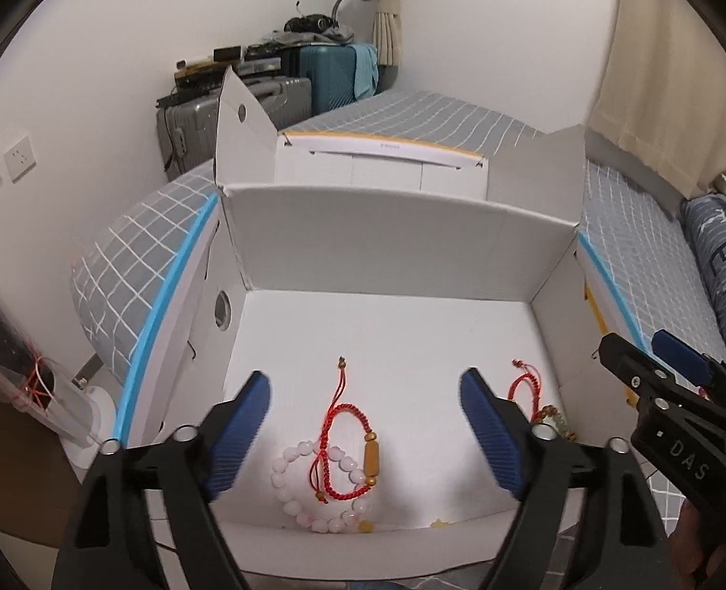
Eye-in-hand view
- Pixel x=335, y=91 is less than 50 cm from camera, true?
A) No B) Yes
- A)
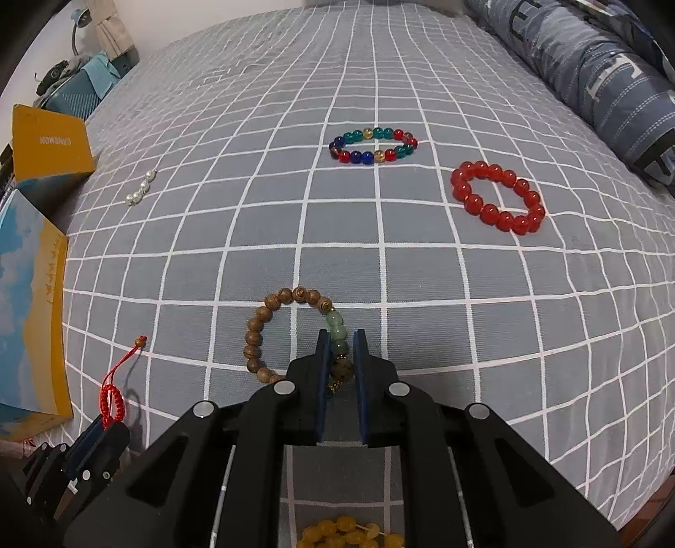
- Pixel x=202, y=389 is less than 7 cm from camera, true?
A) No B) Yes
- A)
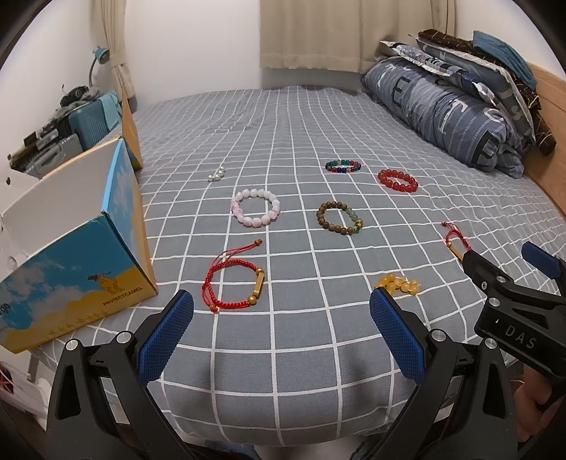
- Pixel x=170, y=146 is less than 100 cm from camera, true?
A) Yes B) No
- A)
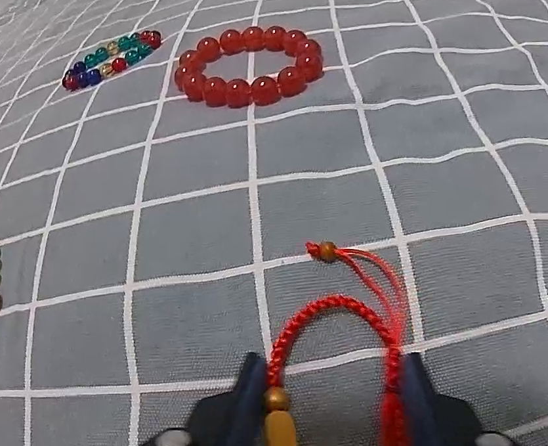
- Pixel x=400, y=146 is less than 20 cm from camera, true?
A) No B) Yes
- B)
